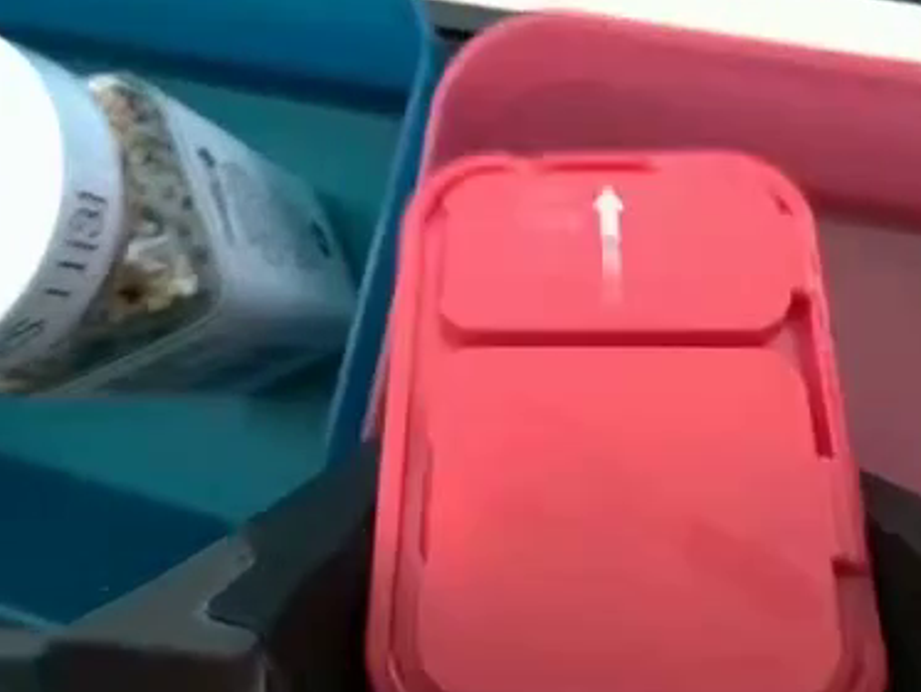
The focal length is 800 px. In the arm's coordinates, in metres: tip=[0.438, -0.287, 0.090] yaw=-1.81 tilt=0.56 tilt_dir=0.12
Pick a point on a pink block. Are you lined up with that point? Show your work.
Pink block: pixel (616, 473)
Spot straight below the gripper: (593, 468)
Error right in the picture ≈ 0.006 m
Error up in the picture ≈ -0.001 m
Picture right, in the arm's axes = (cos(yaw), sin(yaw)) = (cos(-1.81), sin(-1.81)) = (-0.237, -0.972)
Picture up, in the arm's axes = (-sin(yaw), cos(yaw)) = (0.972, -0.237)
Move = error right × picture right + error up × picture up = 0.006 × (-0.237, -0.972) + (-0.001) × (0.972, -0.237) = (-0.002, -0.006) m
Target = tip + move = (0.438, -0.287) + (-0.002, -0.006) = (0.436, -0.293) m
Distance to move = √((-0.002)² + (-0.006)²) = 0.006 m
Lined up (within 0.02 m)? 0.006 < 0.02, so yes
